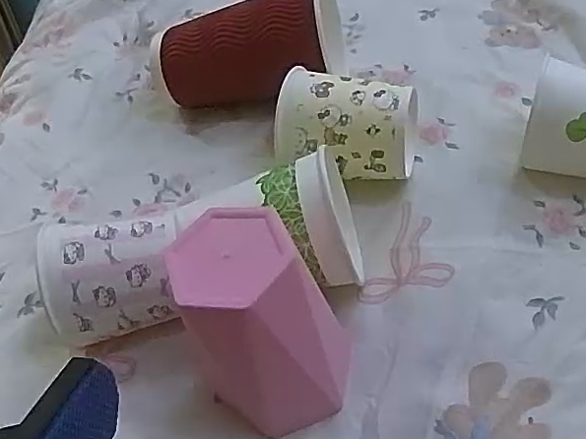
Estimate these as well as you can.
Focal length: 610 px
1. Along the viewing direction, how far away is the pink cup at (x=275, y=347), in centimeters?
21.7
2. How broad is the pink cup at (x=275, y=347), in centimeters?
4.9
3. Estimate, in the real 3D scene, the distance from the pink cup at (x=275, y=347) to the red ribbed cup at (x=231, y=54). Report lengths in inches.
9.1
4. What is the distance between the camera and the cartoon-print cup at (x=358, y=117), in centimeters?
32.6
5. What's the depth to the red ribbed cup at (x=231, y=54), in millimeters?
387
